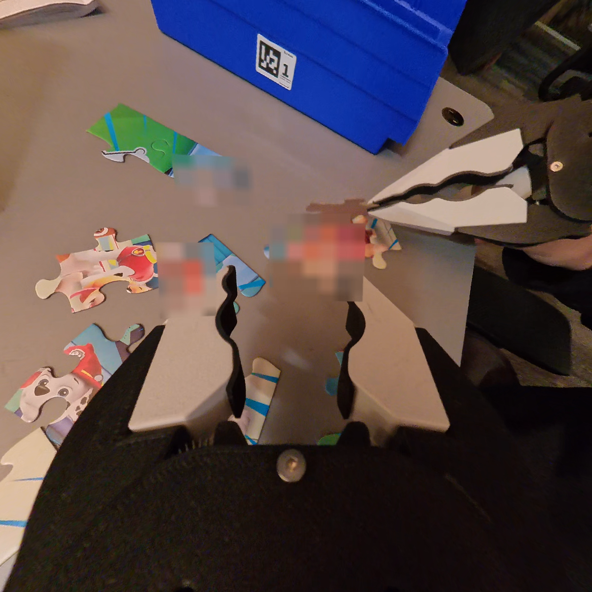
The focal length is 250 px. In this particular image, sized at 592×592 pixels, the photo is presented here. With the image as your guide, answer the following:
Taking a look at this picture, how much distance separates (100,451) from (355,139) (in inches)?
12.44

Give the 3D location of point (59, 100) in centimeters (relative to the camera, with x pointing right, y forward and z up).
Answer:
(-19.8, 20.9, 16.4)

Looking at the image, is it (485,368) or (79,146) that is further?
(485,368)

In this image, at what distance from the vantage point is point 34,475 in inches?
5.21

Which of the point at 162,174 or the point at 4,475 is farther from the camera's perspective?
the point at 162,174

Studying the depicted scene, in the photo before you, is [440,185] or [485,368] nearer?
[440,185]

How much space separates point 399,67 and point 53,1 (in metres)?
0.317

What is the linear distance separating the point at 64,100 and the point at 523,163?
0.364 meters

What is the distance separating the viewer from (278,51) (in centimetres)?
23.0

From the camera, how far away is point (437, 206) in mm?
180

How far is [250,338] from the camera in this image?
0.182 metres

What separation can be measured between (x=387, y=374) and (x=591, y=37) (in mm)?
4825

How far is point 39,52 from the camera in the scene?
0.219 metres

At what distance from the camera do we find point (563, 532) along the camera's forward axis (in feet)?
0.533

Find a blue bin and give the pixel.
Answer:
(320, 64)

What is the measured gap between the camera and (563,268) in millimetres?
240

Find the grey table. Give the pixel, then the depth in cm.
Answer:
[64,96], 21.1 cm

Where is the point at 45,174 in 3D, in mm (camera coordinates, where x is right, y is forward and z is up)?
(-187, 186, 90)

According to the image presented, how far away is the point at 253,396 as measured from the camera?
170 millimetres
